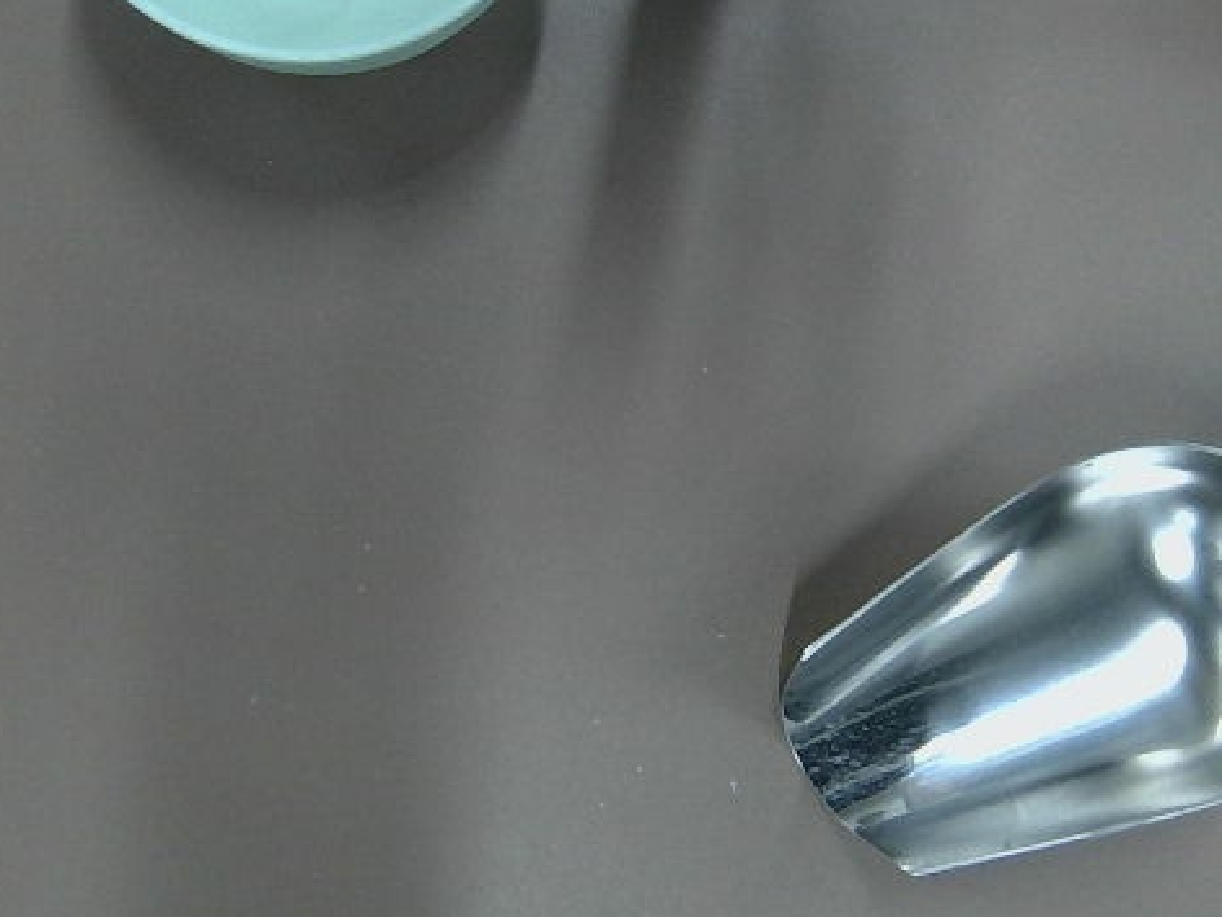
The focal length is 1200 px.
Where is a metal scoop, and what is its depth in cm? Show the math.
Position in the image: (1127, 651)
Opposite edges: (1055, 475), (1142, 822)
Size in pixels = √((1142 - 1055)² + (822 - 475)²) = 358 px
Physical size ≈ 9.6 cm
Distance = focal length · physical size / size in pixels = 1200 · 9.6 / 358 = 32.2 cm
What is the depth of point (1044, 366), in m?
0.347
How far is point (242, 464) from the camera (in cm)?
34.5
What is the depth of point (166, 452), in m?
0.345
